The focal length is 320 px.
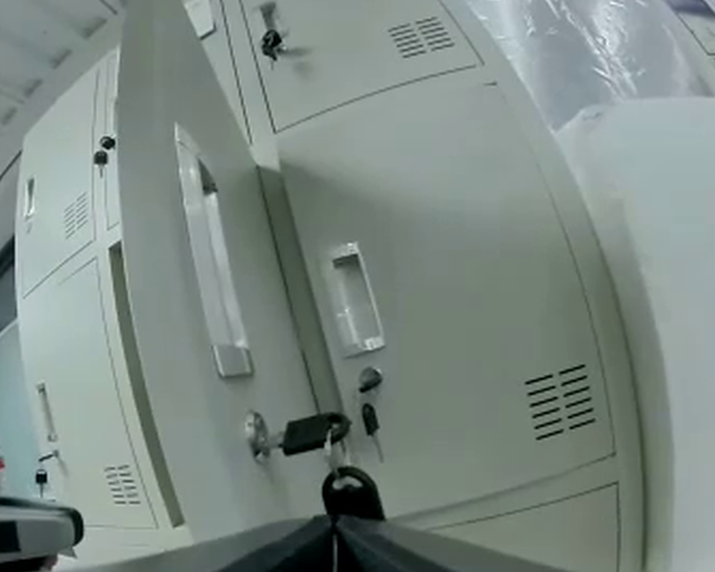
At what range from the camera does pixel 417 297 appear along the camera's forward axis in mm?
311

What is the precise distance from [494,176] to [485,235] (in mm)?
66

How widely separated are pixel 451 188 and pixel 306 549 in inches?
12.88

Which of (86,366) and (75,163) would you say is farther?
(75,163)

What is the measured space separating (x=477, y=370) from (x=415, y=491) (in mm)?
135

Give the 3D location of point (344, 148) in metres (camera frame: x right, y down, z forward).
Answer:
(-0.013, -0.153, 0.358)

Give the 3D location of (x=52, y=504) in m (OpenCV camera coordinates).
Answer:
(-0.191, 0.126, 0.120)

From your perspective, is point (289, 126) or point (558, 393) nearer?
point (558, 393)

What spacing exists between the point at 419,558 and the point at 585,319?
30.1 cm

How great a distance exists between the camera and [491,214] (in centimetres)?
31.5

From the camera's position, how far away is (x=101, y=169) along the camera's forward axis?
1.487ft

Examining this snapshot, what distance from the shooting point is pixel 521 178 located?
0.318 m

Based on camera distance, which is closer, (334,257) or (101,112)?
(334,257)

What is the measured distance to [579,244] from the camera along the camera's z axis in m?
0.296

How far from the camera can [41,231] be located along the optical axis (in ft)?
1.550

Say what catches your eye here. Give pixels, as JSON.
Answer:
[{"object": "key", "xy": [299, 434]}]

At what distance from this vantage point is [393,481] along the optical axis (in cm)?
28.0

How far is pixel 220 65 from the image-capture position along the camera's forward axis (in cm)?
43.5
